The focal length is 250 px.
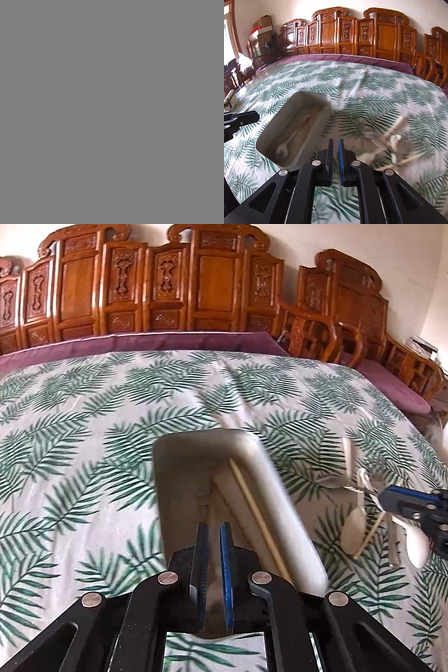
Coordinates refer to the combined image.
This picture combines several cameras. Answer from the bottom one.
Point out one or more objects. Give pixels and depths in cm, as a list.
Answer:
- grey metal tray (280, 484): 23.5 cm
- leaf-print cloth (54, 456): 28.8 cm

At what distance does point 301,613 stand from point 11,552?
0.289 metres

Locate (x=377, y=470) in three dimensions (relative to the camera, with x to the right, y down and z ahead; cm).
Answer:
(26.1, 3.3, 35.9)

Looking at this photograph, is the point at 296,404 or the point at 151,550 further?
the point at 296,404

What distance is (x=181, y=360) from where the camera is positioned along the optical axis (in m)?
0.557

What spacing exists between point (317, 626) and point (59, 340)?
1442 mm

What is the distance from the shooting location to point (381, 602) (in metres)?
0.193

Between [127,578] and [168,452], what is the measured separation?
0.476 ft

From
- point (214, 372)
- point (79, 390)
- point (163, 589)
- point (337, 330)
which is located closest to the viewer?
point (163, 589)

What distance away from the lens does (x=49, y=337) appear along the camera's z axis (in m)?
0.968

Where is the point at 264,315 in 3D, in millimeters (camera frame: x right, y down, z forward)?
(221, -707, 1169)

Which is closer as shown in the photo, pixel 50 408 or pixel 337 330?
pixel 50 408

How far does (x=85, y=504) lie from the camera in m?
0.243

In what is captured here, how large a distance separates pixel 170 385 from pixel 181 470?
225 millimetres

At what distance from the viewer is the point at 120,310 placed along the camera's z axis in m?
1.008

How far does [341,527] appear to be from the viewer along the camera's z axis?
26.7cm

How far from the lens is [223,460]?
12.34 inches

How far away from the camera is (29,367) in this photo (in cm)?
50.0
